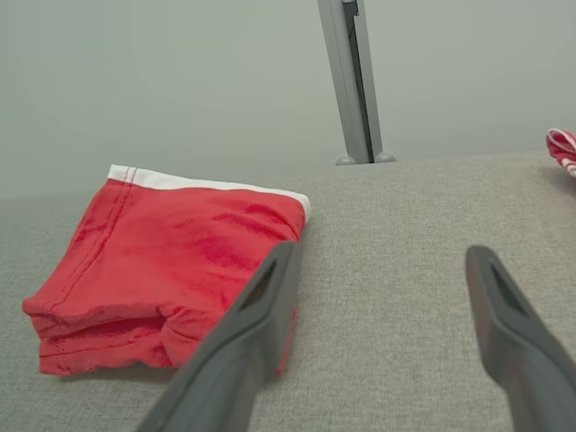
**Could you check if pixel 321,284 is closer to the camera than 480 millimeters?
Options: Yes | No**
Yes

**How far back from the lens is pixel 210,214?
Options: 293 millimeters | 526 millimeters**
293 millimeters

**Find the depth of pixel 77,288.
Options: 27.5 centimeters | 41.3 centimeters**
27.5 centimeters

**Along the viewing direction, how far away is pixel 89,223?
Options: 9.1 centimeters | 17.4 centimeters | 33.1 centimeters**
33.1 centimeters

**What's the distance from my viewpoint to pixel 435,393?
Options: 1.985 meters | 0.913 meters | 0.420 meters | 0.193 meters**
0.193 meters

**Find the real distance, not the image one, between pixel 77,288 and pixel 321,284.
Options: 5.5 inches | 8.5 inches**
5.5 inches

